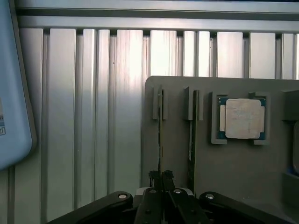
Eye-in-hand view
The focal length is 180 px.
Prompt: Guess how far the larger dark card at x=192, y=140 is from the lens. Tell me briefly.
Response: I'd say 195mm.

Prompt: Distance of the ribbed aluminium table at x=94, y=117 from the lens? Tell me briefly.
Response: Around 218mm.

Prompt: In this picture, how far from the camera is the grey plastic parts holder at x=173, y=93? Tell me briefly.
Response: The grey plastic parts holder at x=173, y=93 sits about 211mm away.

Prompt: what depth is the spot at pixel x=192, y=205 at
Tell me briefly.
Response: Its depth is about 89mm.

